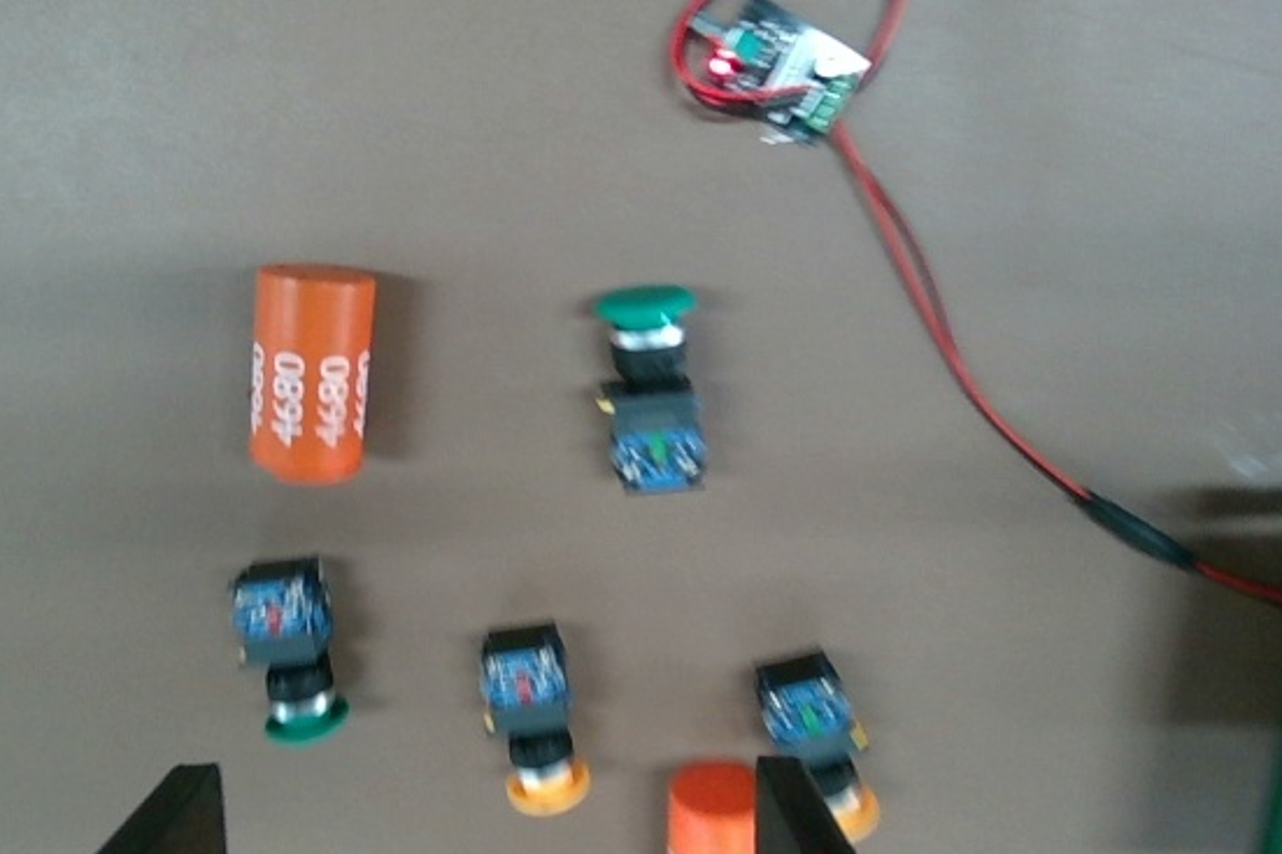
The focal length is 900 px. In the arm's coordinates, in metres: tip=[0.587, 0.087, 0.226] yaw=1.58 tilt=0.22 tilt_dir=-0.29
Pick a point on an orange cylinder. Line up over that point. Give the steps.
Orange cylinder: at (315, 308)
Going straight down, the gripper lands at: (562, 422)
Offset right in the picture ≈ -0.090 m
Offset up in the picture ≈ 0.056 m
Picture right, in the arm's axes = (cos(yaw), sin(yaw)) = (cos(1.58), sin(1.58)) = (-0.009, 1.000)
Picture up, in the arm's axes = (-sin(yaw), cos(yaw)) = (-1.000, -0.009)
Move = offset right × picture right + offset up × picture up = -0.090 × (-0.009, 1.000) + 0.056 × (-1.000, -0.009) = (-0.055, -0.091) m
Goal = tip + move = (0.587, 0.087) + (-0.055, -0.091) = (0.532, -0.004) m
Length of the move = √((-0.055)² + (-0.091)²) = 0.106 m
Already lined up (within 0.02 m)? 0.106 ≥ 0.02, so no
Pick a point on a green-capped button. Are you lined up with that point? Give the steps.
Green-capped button: at (634, 308)
Going straight down, the gripper lands at: (562, 422)
Offset right in the picture ≈ 0.030 m
Offset up in the picture ≈ 0.053 m
Picture right, in the arm's axes = (cos(yaw), sin(yaw)) = (cos(1.58), sin(1.58)) = (-0.009, 1.000)
Picture up, in the arm's axes = (-sin(yaw), cos(yaw)) = (-1.000, -0.009)
Move = offset right × picture right + offset up × picture up = 0.030 × (-0.009, 1.000) + 0.053 × (-1.000, -0.009) = (-0.053, 0.030) m
Goal = tip + move = (0.587, 0.087) + (-0.053, 0.030) = (0.534, 0.117) m
Length of the move = √((-0.053)² + 0.030²) = 0.061 m
Lined up (within 0.02 m)? 0.061 ≥ 0.02, so no
